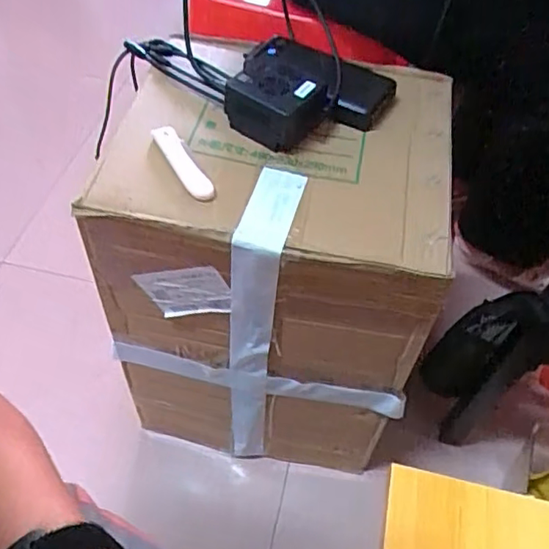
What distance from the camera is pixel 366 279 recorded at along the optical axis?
495 mm

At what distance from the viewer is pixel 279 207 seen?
503 millimetres

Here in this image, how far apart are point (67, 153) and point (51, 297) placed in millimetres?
395

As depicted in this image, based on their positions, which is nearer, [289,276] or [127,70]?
[289,276]

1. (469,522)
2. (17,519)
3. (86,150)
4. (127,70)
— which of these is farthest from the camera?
(86,150)

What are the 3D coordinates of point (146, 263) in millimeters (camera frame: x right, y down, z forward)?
(-119, -10, 538)

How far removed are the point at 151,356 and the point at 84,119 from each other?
2.483ft

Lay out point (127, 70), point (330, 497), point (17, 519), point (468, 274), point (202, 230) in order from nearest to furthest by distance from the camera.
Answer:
point (17, 519), point (202, 230), point (127, 70), point (330, 497), point (468, 274)

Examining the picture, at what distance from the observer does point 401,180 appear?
0.541 metres

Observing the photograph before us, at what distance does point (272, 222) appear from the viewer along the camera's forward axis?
48.8cm

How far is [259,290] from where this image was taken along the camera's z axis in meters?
0.528

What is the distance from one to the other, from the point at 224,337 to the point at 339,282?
167 mm

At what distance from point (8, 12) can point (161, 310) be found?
107.5 centimetres

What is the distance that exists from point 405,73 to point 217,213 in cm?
30.0

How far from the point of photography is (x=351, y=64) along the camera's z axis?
628 millimetres

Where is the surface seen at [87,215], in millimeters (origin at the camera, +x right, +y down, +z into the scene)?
(-159, -50, 492)

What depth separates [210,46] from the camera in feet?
2.117

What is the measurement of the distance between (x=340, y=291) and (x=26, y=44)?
1.136 meters

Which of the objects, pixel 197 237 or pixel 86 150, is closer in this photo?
pixel 197 237

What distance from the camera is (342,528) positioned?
80.4 centimetres

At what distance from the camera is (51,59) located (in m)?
1.276

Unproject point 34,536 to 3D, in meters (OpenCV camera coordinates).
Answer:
(-0.109, 0.120, 0.263)

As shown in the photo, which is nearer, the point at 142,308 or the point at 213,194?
the point at 213,194
